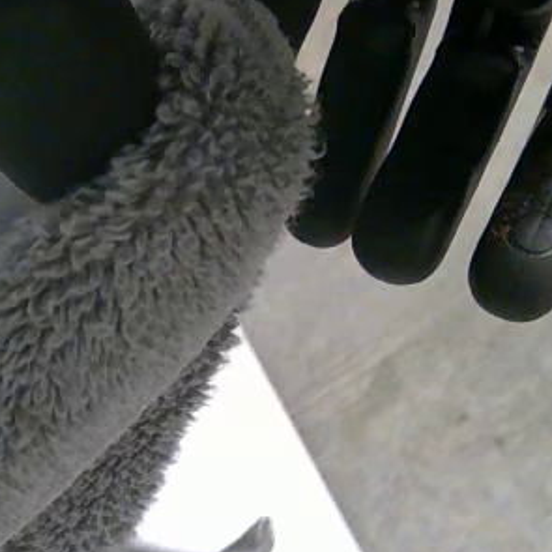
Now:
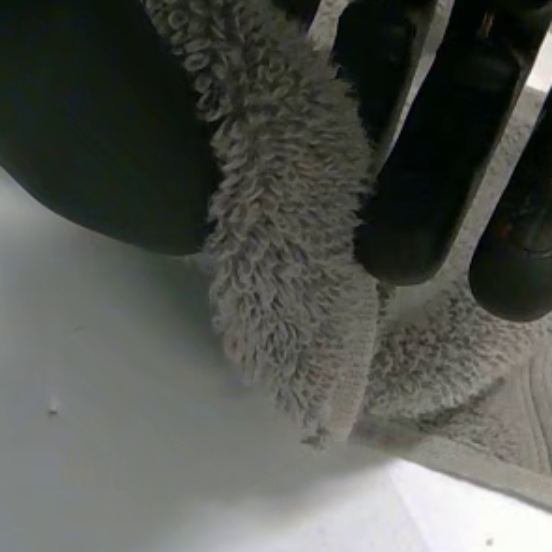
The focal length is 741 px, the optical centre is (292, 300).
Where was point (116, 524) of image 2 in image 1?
out of view
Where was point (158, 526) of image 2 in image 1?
out of view
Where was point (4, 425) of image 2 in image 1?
out of view
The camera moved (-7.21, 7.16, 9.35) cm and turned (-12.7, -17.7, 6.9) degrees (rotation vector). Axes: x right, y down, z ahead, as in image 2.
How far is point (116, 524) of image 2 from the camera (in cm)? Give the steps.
In image 1: out of view, so can't triangulate
Estimated depth ≈ 14.3 cm
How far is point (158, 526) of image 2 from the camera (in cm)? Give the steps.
In image 1: out of view, so can't triangulate
Estimated depth ≈ 14.8 cm
